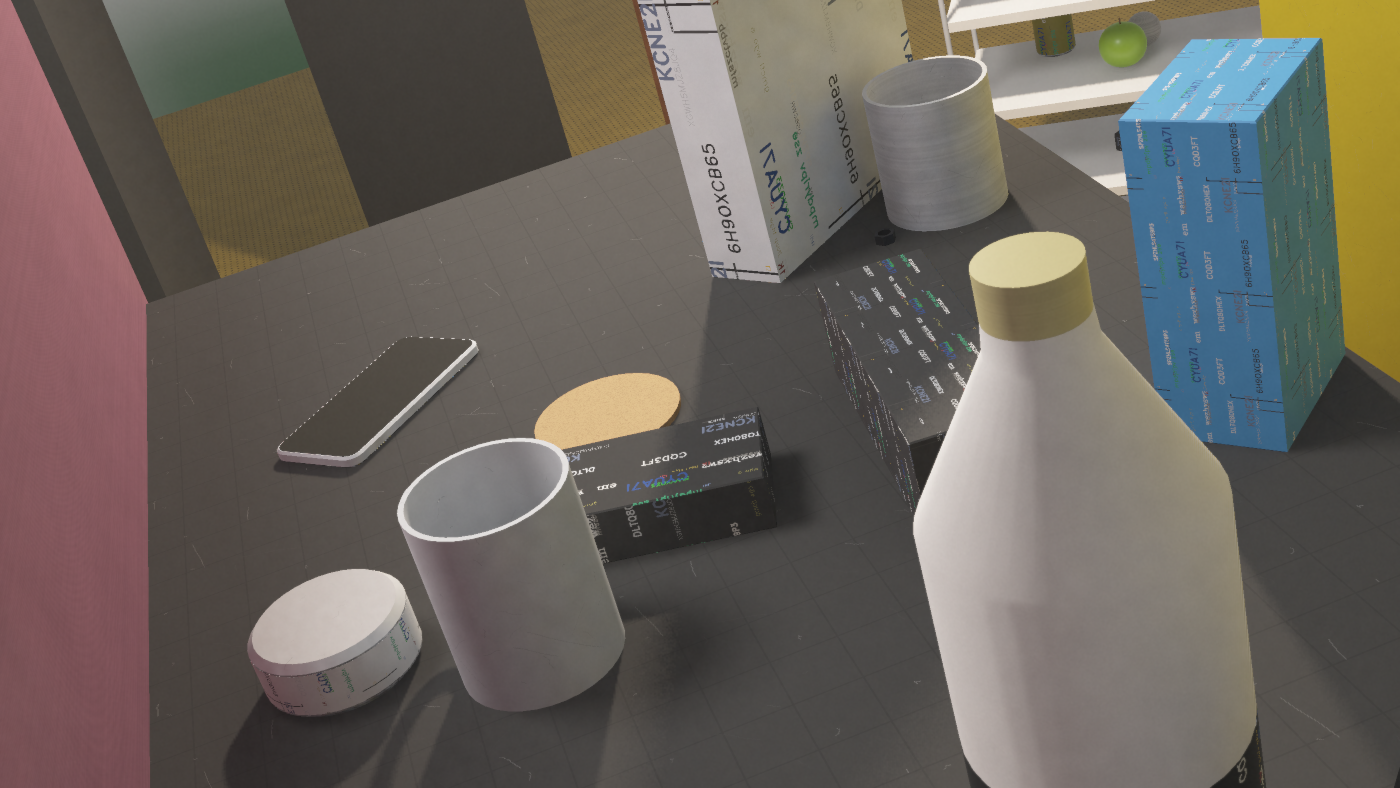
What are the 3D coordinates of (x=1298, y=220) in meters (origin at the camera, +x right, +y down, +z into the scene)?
(0.292, -0.085, 0.854)

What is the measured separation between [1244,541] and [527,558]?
1.107 feet

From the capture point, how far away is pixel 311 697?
876 mm

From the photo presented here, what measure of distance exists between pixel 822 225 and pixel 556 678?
472 mm

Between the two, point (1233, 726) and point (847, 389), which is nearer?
point (1233, 726)

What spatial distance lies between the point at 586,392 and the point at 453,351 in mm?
133

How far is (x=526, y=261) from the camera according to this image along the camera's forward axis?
131.4 centimetres

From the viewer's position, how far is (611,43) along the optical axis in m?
4.729

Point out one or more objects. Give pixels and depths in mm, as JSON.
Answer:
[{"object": "phone", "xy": [377, 402], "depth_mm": 1156}, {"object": "bottle", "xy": [1082, 555], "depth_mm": 453}]

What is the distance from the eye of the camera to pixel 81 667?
2.715 ft

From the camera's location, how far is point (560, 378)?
1140 millimetres

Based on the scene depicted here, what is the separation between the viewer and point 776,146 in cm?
115.6

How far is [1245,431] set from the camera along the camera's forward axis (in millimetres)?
886

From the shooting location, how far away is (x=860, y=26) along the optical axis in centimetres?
122.1

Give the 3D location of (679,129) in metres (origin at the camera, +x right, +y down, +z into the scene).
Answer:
(-0.014, -0.174, 1.155)

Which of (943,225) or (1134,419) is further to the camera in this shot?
(943,225)

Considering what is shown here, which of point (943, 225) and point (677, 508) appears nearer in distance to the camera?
point (677, 508)

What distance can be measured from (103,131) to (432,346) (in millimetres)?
1413
